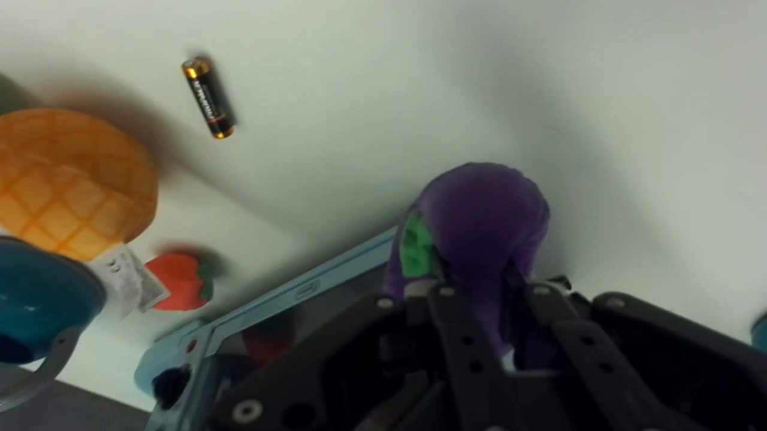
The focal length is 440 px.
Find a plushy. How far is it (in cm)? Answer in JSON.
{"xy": [488, 210], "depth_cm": 15.7}
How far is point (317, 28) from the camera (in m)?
0.24
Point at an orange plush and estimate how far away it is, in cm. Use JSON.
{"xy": [78, 180], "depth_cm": 23.9}
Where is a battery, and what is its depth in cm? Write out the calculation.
Location: (207, 99)
Edge pixels: (193, 59), (226, 137)
Size in pixels = sqrt((226 - 193)^2 + (137 - 59)^2) = 85 px
True size ≈ 4.9 cm
Distance = focal length * true size / size in pixels = 440 * 4.9 / 85 = 25.4 cm
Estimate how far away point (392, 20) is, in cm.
23.6
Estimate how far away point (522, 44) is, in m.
0.24
